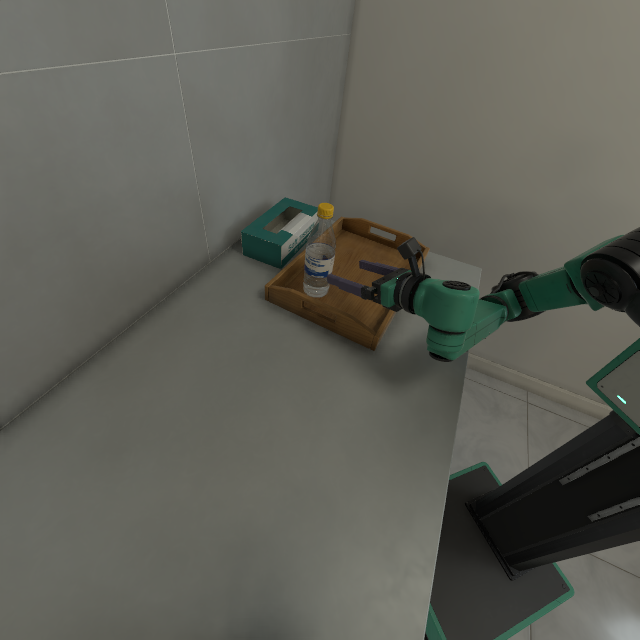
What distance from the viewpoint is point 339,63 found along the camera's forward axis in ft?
3.59

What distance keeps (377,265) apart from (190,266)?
1.444 ft

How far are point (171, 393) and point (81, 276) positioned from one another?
0.24m

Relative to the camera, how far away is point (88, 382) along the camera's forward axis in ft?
1.87

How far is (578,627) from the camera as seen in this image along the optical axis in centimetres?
106.6

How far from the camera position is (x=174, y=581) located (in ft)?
1.30

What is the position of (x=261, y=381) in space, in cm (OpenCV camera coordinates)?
(-10.9, 11.5, 60.6)

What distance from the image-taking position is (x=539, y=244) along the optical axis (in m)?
1.26

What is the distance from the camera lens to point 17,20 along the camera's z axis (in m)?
0.35

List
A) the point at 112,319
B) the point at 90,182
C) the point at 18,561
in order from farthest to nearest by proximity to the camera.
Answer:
the point at 112,319
the point at 90,182
the point at 18,561

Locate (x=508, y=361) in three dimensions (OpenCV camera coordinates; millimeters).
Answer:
(966, 213, 1662)

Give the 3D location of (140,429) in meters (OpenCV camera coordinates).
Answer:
(-0.288, 0.176, 0.521)

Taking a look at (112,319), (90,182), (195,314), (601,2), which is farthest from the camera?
(601,2)

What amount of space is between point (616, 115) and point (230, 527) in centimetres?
142.5

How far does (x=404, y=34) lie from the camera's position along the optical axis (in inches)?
40.78

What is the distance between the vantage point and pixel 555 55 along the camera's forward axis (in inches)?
36.59

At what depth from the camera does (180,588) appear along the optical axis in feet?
1.29

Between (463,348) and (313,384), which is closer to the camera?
(463,348)

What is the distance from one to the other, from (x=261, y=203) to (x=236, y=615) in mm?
908

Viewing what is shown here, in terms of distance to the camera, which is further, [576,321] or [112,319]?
[576,321]

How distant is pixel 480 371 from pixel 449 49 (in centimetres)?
143.0

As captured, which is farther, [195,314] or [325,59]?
[325,59]

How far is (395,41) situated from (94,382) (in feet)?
4.25
